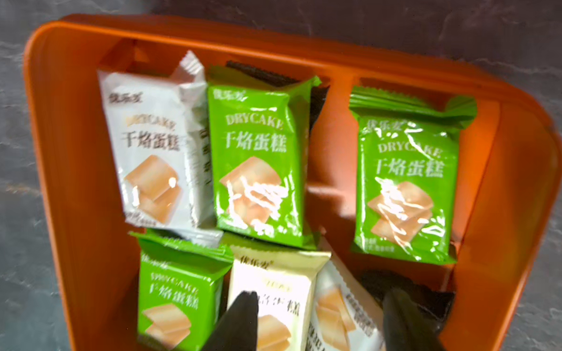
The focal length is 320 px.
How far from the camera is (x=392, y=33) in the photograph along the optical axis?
0.439 ft

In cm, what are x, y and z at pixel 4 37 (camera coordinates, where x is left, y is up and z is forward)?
(16.4, 7.8, 20.1)

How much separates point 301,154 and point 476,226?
90 mm

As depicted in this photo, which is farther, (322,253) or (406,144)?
(322,253)

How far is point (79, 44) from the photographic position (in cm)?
13.8

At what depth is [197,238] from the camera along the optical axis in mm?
177

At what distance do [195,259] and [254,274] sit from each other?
0.113 ft

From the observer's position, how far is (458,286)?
15.9cm

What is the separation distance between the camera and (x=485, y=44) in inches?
4.87

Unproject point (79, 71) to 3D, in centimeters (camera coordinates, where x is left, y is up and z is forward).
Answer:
(8.6, 4.3, 14.5)

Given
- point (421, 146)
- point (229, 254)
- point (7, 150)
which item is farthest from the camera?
point (7, 150)

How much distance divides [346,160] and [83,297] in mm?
153

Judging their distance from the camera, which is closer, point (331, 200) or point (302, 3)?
point (302, 3)

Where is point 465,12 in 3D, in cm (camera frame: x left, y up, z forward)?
(-7.9, 6.5, 12.1)

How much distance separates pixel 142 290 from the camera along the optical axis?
19.6cm

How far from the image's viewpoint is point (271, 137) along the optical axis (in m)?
0.140

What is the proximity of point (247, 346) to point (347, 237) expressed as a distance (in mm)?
99

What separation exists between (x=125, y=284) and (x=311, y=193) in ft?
0.420

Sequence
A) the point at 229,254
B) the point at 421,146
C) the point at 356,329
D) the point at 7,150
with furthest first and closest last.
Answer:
the point at 7,150 → the point at 229,254 → the point at 356,329 → the point at 421,146

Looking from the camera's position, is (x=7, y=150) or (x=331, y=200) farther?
(x=7, y=150)

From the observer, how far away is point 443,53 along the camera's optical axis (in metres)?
0.130

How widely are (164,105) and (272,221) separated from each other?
69mm

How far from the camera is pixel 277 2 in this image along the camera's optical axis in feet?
0.472
